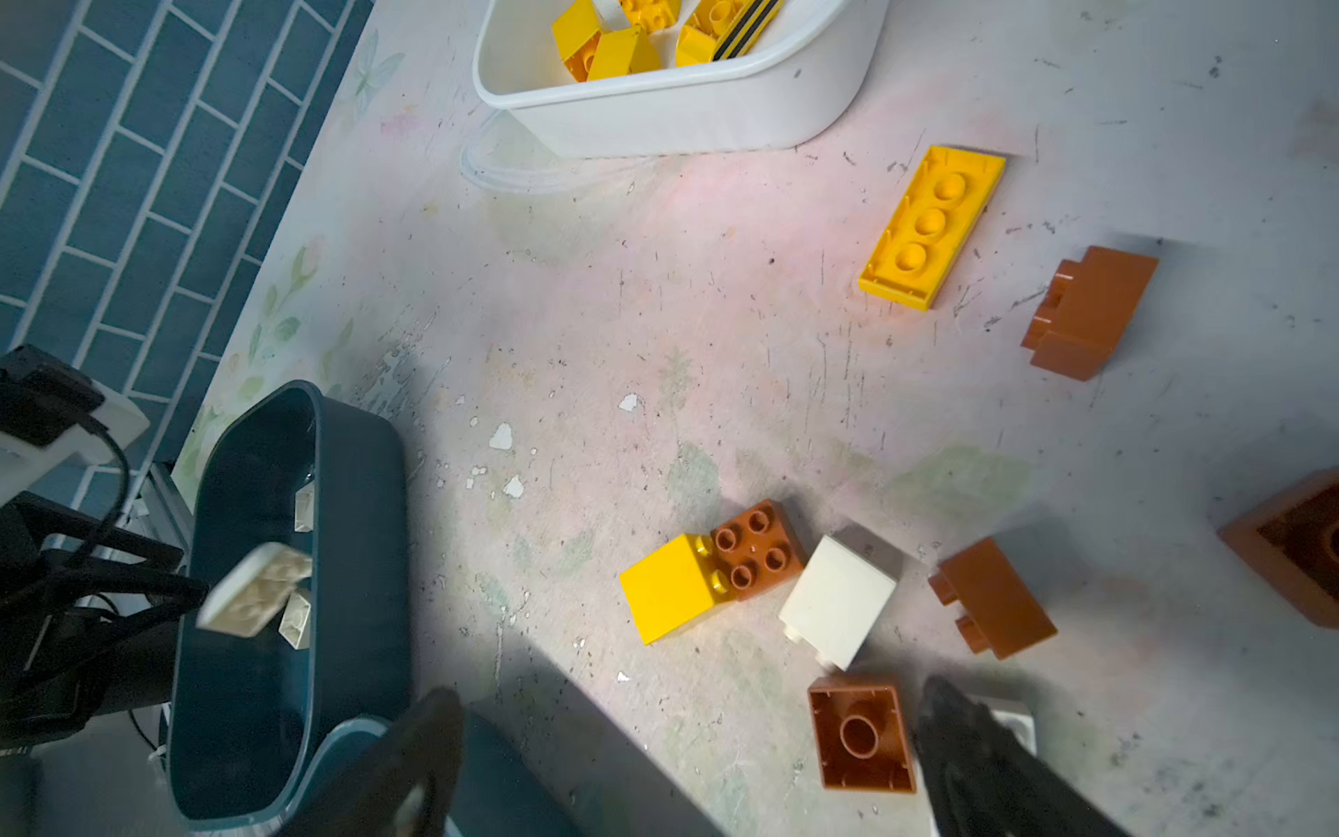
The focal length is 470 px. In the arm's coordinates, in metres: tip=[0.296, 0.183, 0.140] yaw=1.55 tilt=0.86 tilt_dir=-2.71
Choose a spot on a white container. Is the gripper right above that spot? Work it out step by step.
White container: pixel (760, 100)
Going straight down, the gripper lands at: (802, 643)
Offset right in the image ~ 0.006 m (measured parallel to the ground, though from here the point appears left of the landing spot)
Offset up in the image ~ 0.225 m
Image right, in the arm's axes = (cos(yaw), sin(yaw)) = (cos(1.55), sin(1.55)) = (0.021, 1.000)
Image up, in the arm's axes = (-sin(yaw), cos(yaw)) = (-1.000, 0.021)
Move = offset right * image right + offset up * image up = 0.006 * (0.021, 1.000) + 0.225 * (-1.000, 0.021) = (-0.225, 0.011) m
New position = tip + move = (0.296, 0.183) + (-0.225, 0.011) = (0.071, 0.194) m
Distance to move = sqrt((-0.225)**2 + 0.011**2) = 0.225 m
Lined up (within 0.02 m)? 0.225 >= 0.02, so no
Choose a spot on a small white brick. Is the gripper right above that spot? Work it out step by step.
Small white brick: pixel (839, 597)
Going straight down, the gripper lands at: (802, 643)
Offset right in the image ~ 0.017 m
Offset up in the image ~ 0.017 m
Image right, in the arm's axes = (cos(yaw), sin(yaw)) = (cos(1.55), sin(1.55)) = (0.021, 1.000)
Image up, in the arm's axes = (-sin(yaw), cos(yaw)) = (-1.000, 0.021)
Move = offset right * image right + offset up * image up = 0.017 * (0.021, 1.000) + 0.017 * (-1.000, 0.021) = (-0.017, 0.017) m
New position = tip + move = (0.296, 0.183) + (-0.017, 0.017) = (0.279, 0.200) m
Distance to move = sqrt((-0.017)**2 + 0.017**2) = 0.024 m
Lined up (within 0.02 m)? 0.024 >= 0.02, so no
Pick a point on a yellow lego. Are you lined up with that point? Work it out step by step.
Yellow lego: pixel (955, 178)
Going straight down, the gripper lands at: (802, 643)
Offset right in the image ~ 0.080 m
Offset up in the image ~ 0.179 m
Image right, in the arm's axes = (cos(yaw), sin(yaw)) = (cos(1.55), sin(1.55)) = (0.021, 1.000)
Image up, in the arm's axes = (-sin(yaw), cos(yaw)) = (-1.000, 0.021)
Move = offset right * image right + offset up * image up = 0.080 * (0.021, 1.000) + 0.179 * (-1.000, 0.021) = (-0.177, 0.084) m
New position = tip + move = (0.296, 0.183) + (-0.177, 0.084) = (0.119, 0.267) m
Distance to move = sqrt((-0.177)**2 + 0.084**2) = 0.196 m
Lined up (within 0.02 m)? 0.196 >= 0.02, so no
